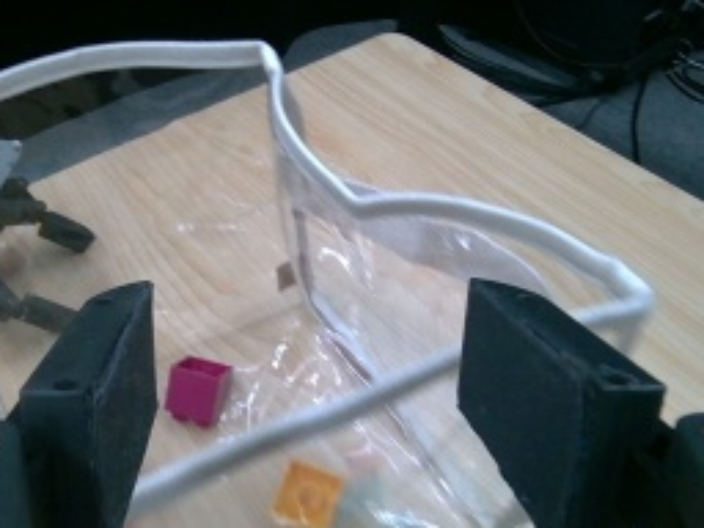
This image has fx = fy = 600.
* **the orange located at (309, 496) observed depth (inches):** 12.3
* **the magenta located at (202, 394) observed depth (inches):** 13.6
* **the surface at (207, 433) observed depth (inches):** 14.0
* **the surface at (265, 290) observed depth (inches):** 17.0
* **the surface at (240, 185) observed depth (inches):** 19.9
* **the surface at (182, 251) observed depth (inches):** 17.8
